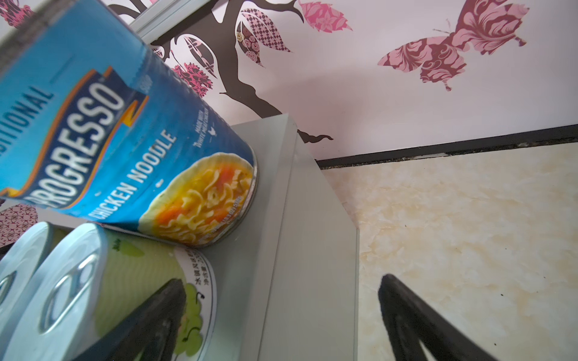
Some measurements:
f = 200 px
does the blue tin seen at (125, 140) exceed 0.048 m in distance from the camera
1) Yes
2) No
1)
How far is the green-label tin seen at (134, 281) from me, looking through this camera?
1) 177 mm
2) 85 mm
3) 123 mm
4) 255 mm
2)
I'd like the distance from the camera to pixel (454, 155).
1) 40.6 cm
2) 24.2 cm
1)
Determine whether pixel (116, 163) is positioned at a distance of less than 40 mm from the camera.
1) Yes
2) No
2)
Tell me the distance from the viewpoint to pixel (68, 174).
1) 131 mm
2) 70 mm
2)
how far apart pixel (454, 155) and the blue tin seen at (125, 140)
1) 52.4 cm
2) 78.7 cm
1)
